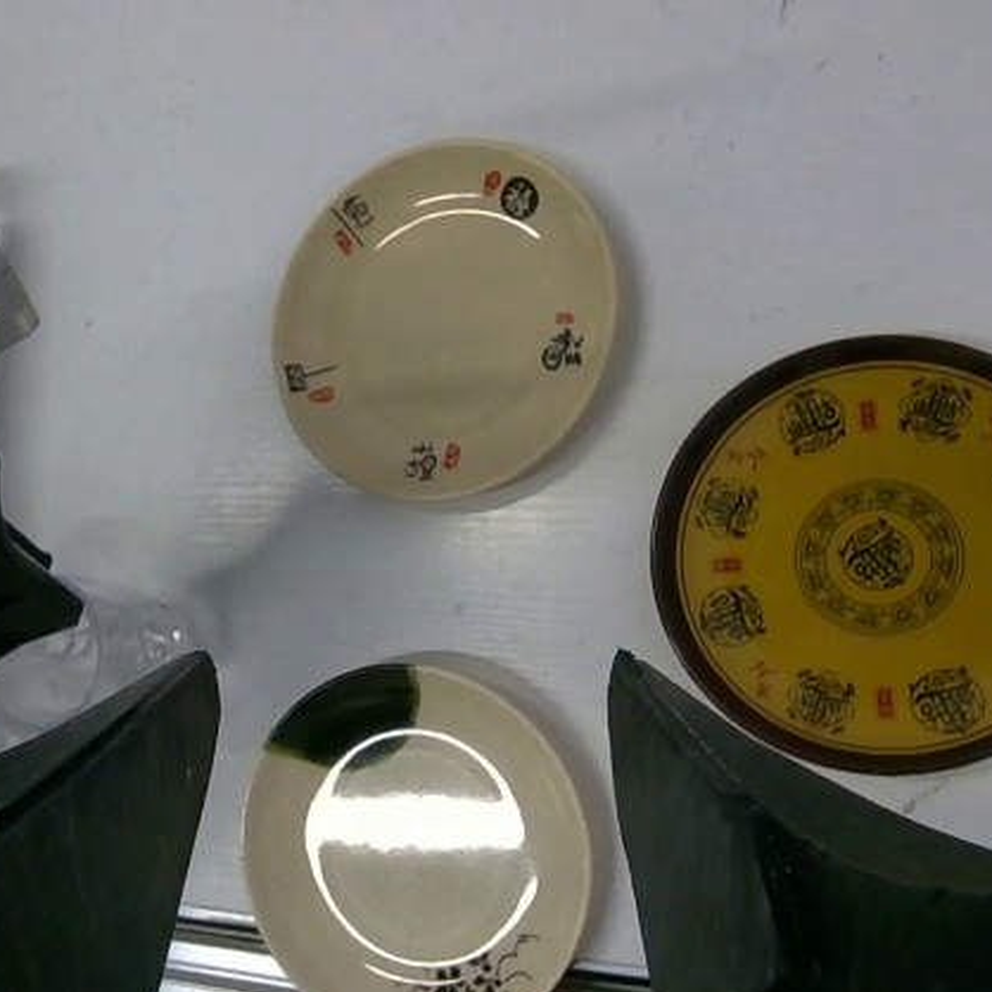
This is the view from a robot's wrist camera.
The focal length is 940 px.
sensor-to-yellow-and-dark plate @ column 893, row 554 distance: 32.7 cm
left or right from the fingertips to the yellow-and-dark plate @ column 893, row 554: Right
